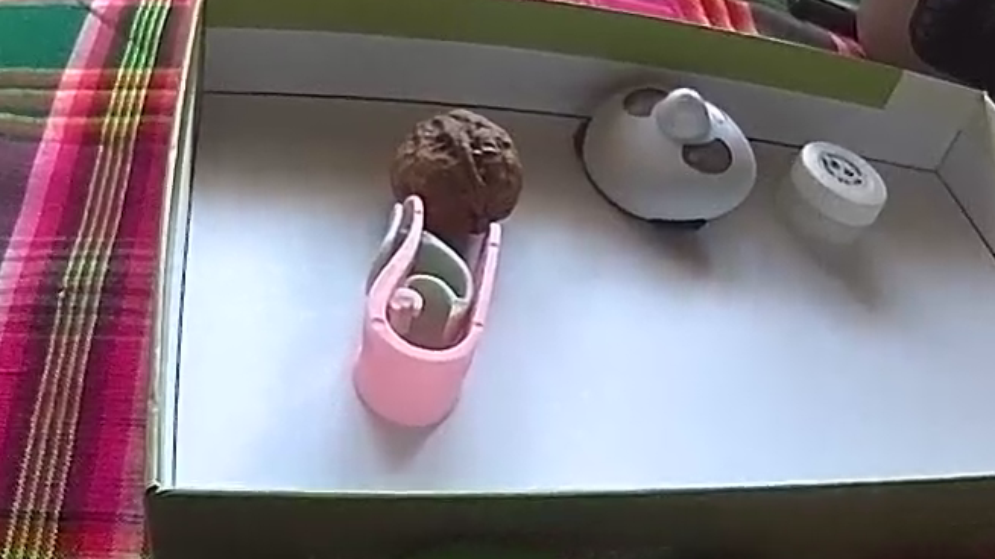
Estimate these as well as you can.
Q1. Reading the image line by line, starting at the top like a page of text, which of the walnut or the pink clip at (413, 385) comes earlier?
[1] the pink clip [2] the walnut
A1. 2

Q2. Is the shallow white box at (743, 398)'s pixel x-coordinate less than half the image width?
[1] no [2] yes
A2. 1

